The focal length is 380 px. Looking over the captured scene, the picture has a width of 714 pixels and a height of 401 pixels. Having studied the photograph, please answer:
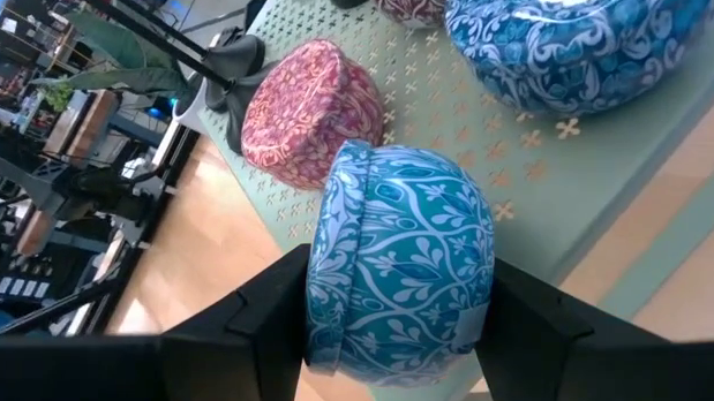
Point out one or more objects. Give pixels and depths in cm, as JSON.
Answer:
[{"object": "red patterned container", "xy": [312, 126], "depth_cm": 13.6}, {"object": "blue patterned container", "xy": [572, 42], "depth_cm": 8.1}, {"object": "teal patterned round container", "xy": [399, 266], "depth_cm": 7.5}]

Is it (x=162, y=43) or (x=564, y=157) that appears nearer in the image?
(x=564, y=157)

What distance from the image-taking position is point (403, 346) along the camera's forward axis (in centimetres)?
7.6

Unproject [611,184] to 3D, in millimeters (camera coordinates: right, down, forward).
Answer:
(68, -4, 100)

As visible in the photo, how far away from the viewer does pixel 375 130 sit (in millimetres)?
152

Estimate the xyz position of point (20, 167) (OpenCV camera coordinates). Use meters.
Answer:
(-0.491, -0.048, 0.538)

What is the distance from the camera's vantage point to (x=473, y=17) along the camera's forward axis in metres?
0.10

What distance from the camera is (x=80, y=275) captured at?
1775 mm

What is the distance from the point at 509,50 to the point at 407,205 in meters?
0.05

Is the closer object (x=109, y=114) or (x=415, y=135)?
(x=415, y=135)

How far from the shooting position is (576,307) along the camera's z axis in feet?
0.23

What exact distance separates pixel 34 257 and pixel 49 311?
4.595 feet

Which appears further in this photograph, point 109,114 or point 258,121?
point 109,114

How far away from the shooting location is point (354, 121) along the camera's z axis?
0.14 meters

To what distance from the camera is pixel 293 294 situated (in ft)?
0.26

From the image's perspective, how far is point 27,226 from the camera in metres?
1.57

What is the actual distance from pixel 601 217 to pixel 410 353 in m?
0.07

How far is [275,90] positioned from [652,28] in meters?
0.13
